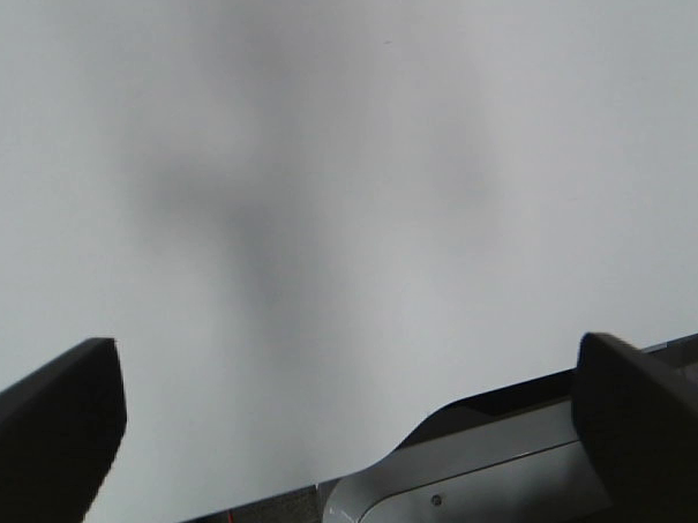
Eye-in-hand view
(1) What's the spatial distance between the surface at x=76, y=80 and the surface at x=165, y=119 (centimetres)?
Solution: 3.6 cm
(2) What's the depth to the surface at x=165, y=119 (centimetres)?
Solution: 23.8 cm
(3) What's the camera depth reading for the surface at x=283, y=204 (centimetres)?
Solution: 25.7 cm
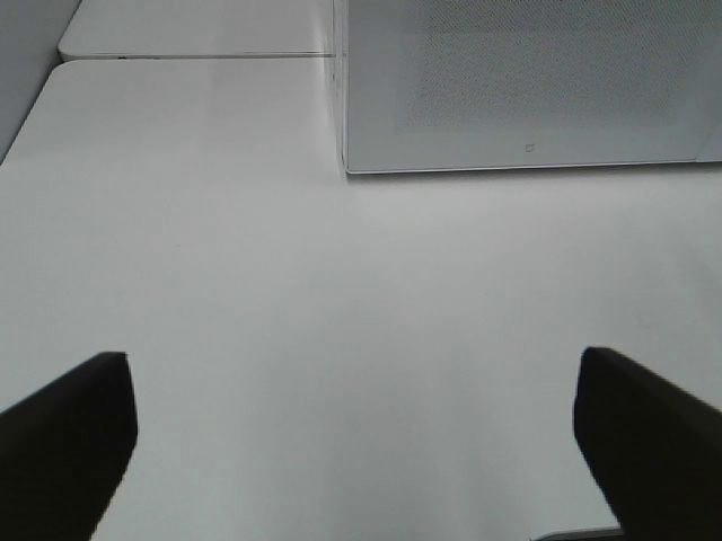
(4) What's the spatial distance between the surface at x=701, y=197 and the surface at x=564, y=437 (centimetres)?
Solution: 28.9 cm
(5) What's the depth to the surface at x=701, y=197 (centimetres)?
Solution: 51.8 cm
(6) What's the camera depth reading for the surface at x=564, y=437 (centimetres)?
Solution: 37.1 cm
